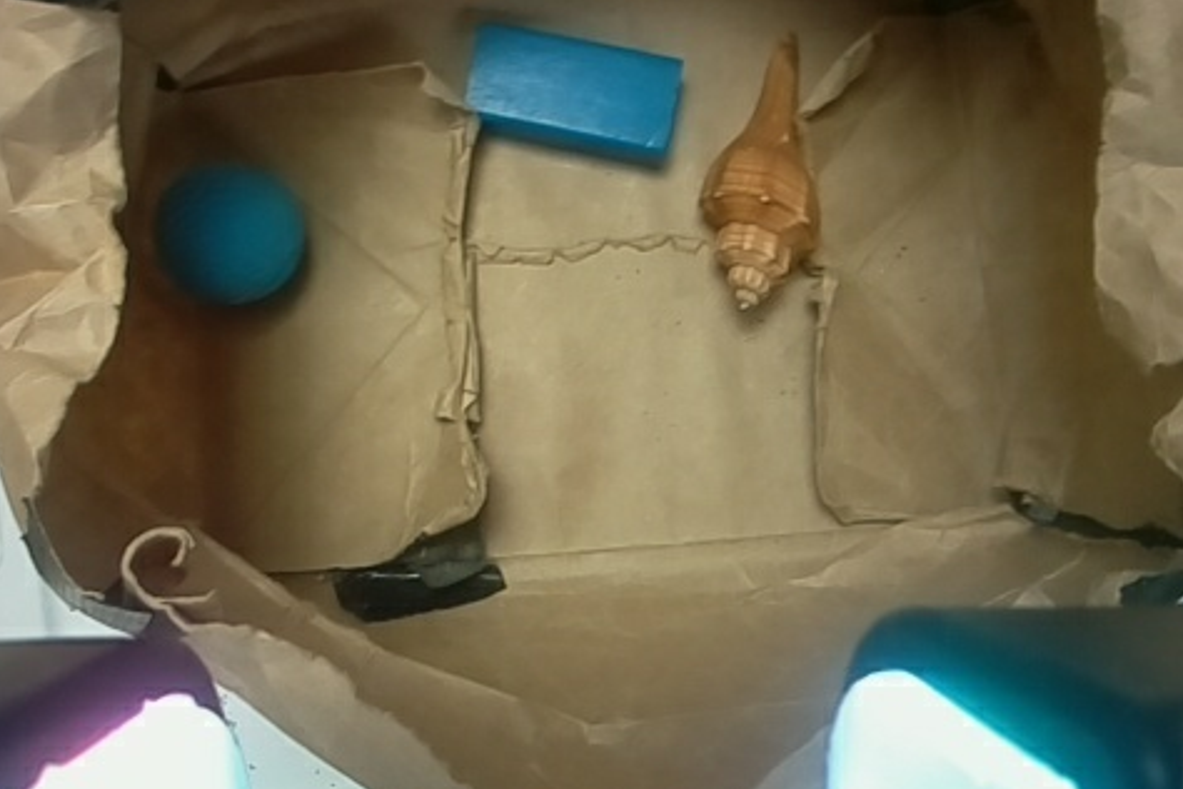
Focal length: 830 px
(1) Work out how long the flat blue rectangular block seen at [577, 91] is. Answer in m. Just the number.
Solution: 0.064
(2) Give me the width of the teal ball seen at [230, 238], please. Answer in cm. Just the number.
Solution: 4.1
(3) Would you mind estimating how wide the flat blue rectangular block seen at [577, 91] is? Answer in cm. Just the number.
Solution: 3.2
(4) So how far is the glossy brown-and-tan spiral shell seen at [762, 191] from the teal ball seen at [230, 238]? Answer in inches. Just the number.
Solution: 5.9
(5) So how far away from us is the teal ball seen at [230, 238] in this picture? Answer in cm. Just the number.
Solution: 23.0
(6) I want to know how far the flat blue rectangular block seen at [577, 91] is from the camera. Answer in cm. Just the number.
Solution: 24.5
